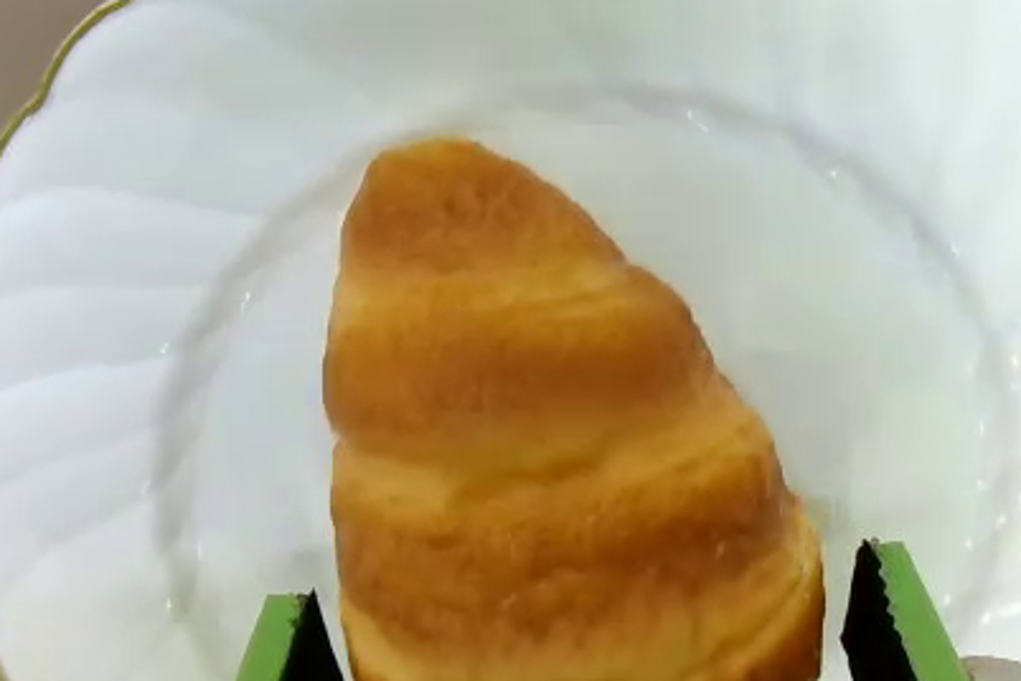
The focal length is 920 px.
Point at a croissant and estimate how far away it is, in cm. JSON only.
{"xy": [580, 552], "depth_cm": 10.6}
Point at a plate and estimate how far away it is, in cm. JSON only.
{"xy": [806, 92], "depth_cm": 12.2}
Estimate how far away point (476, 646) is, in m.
0.108
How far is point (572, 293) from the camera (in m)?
0.108
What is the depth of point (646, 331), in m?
0.109
